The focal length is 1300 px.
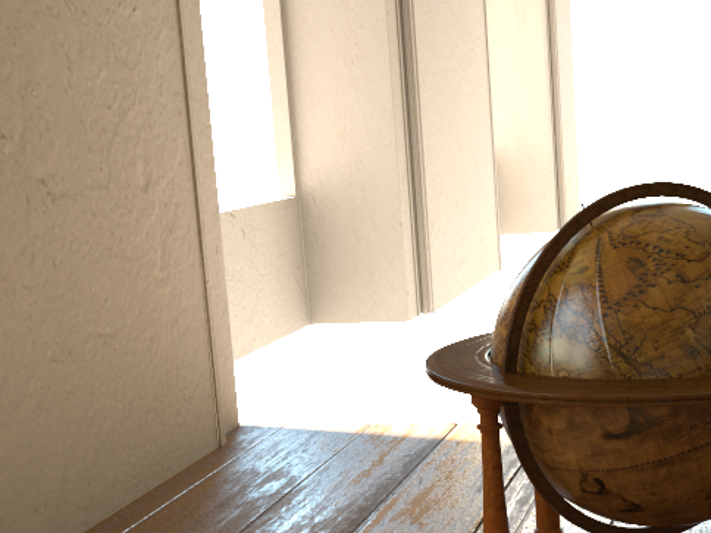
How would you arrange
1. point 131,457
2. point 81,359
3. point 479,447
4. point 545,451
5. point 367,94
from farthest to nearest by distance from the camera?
point 367,94 > point 479,447 > point 131,457 > point 81,359 > point 545,451

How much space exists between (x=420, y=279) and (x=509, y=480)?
566 cm

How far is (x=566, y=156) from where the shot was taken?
1940 cm

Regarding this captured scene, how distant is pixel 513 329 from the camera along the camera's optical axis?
3.49 m

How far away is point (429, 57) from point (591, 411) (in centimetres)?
888

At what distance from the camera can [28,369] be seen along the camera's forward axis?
5317mm

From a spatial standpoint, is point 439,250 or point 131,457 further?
point 439,250

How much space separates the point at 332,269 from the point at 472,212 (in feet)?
8.02

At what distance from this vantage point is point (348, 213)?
37.1 feet

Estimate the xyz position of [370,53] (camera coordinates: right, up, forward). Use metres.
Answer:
(0.12, 1.78, 11.08)

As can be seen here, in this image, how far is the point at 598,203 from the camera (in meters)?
3.59

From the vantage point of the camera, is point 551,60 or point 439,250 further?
point 551,60

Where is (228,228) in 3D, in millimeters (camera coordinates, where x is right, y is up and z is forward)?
(-969, 290, 9910)

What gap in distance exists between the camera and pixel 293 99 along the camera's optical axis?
11341 mm

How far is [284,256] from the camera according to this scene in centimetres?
1101

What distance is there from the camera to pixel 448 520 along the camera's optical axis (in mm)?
5480

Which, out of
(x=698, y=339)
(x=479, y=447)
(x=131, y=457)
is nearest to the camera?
(x=698, y=339)

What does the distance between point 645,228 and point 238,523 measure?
9.15ft

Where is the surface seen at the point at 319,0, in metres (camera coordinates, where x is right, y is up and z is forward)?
(-0.31, 2.24, 11.16)

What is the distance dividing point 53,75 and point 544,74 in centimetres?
1357

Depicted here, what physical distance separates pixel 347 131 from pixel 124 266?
529 cm

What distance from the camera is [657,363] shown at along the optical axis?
328 centimetres

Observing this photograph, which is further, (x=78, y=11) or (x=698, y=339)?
(x=78, y=11)
